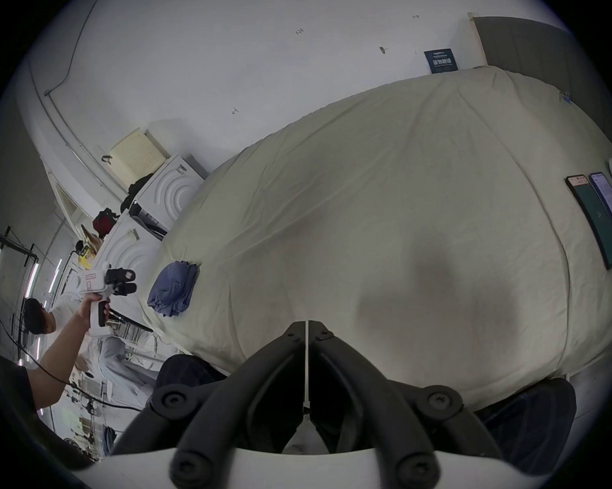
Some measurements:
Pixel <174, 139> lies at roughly 122 cm from the camera.
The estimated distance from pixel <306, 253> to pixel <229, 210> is 39 cm.
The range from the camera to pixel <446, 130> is 27 cm.
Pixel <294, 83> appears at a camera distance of 83 cm.
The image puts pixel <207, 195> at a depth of 89 cm.
